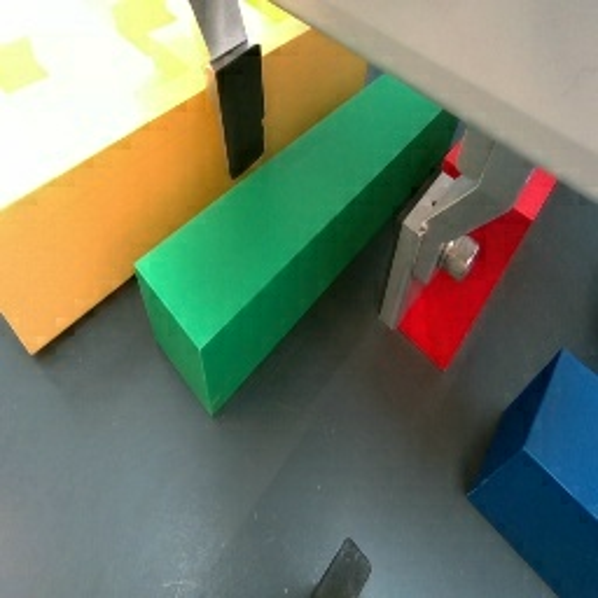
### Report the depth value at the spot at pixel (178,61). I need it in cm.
Depth: 16 centimetres.

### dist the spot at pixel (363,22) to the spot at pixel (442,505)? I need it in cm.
Close to 12 centimetres.

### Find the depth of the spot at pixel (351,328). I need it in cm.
16 centimetres or so.

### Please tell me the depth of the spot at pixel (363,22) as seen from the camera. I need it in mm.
I'd estimate 69 millimetres.

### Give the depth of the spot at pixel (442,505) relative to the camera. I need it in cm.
It's 13 centimetres away.

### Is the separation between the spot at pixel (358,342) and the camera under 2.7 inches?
No.

